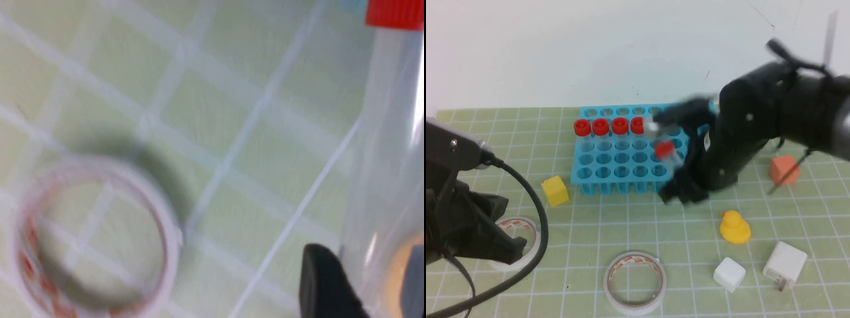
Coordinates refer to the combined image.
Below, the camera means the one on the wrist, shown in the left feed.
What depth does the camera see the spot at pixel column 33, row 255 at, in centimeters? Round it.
24cm
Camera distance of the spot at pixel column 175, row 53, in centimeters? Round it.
24cm
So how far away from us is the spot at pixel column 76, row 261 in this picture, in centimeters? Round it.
25cm
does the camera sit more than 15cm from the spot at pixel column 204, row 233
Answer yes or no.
Yes
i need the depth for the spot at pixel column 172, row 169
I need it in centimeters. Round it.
25cm
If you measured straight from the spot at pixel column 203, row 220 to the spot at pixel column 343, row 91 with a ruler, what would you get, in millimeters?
115mm
